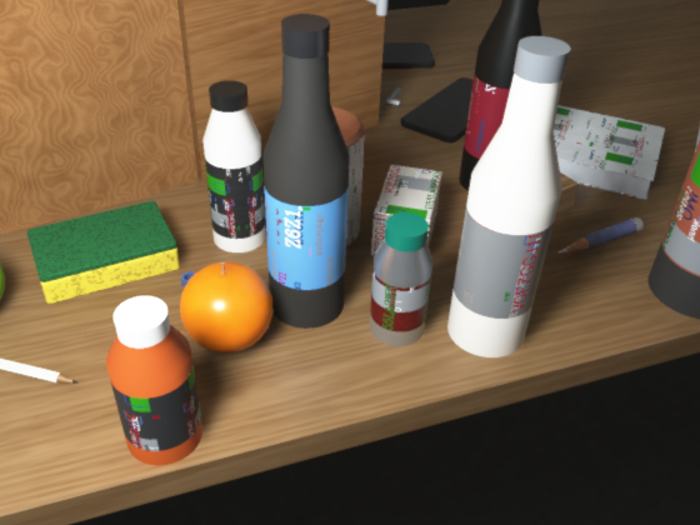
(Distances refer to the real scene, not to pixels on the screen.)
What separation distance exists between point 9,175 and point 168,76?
16.2cm

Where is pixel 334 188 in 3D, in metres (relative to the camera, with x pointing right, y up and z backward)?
(-0.011, 0.051, -0.497)

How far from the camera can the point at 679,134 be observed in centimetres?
83.9

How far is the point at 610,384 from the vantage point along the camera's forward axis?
65.10 inches

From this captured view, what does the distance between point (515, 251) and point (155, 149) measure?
366mm

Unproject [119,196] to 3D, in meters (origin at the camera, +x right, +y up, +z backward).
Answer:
(-0.220, 0.063, -0.691)

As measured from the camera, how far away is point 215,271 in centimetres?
52.2

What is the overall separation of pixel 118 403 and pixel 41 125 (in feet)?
0.96

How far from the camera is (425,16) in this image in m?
1.11

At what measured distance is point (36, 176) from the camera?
2.092ft

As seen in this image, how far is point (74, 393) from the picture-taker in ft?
1.67

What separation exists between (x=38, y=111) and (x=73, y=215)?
0.11 meters

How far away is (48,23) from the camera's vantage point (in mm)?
572

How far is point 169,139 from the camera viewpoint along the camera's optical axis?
68.4 centimetres

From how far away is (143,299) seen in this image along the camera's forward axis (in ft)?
1.40

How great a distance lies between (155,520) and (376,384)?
98.8 centimetres

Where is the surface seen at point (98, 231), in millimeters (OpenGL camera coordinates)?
(-212, 26, -610)

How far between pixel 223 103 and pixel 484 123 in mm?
253
